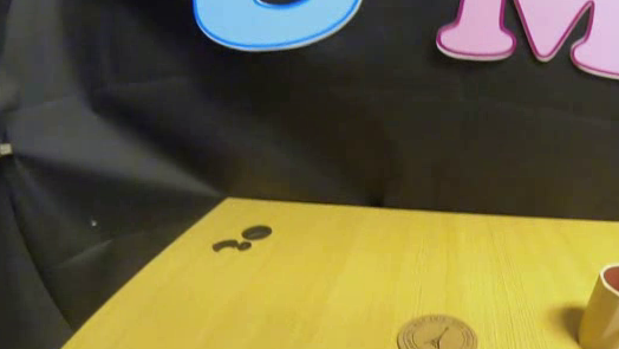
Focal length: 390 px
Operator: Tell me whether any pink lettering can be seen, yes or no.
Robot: Yes, at the top right.
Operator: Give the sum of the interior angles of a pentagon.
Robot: The interior angles of a pentagon add up to 540 degrees.
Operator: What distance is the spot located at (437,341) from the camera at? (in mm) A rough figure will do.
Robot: 356
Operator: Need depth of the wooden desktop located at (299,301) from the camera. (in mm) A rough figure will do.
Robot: 453
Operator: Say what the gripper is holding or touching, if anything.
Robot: No gripper is visible in the photo, and nothing is seen being held.
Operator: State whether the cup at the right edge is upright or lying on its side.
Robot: It is upright.
